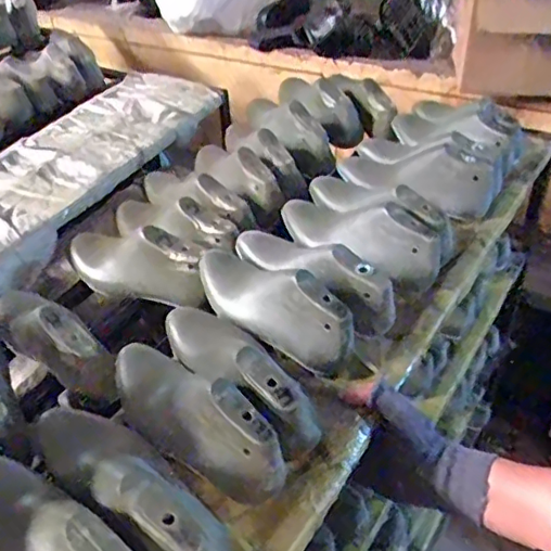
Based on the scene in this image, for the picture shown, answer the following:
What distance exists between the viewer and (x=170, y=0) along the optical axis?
5.413 feet

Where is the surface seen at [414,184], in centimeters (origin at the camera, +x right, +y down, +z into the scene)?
(20.3, -13.1, 89.5)

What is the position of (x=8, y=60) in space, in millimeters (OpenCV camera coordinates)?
(-531, -426, 1235)

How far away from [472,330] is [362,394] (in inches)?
20.26

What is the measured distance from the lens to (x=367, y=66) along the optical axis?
1.37 m

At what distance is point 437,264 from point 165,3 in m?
1.30

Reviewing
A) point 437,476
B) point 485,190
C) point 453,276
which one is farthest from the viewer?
point 485,190

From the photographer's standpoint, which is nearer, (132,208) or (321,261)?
(321,261)

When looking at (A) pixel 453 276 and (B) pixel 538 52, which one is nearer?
(A) pixel 453 276

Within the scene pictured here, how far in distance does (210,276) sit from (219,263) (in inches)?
0.75

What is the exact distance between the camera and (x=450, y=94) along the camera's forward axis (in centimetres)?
131.9

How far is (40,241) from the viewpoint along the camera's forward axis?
0.87 m

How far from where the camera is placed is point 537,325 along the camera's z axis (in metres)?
1.25

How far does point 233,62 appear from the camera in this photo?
1574 millimetres

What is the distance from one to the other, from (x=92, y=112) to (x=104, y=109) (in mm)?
22

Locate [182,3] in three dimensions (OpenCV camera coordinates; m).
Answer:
(-0.238, -0.696, 1.606)

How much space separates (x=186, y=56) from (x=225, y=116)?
597 mm

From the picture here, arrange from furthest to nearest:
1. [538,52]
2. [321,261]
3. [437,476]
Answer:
[538,52], [321,261], [437,476]

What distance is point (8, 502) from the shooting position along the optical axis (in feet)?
1.65

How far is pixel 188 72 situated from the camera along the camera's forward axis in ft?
5.55

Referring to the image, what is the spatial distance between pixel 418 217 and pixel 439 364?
0.28 meters

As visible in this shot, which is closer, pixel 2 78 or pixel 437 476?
pixel 437 476

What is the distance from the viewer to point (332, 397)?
595 mm
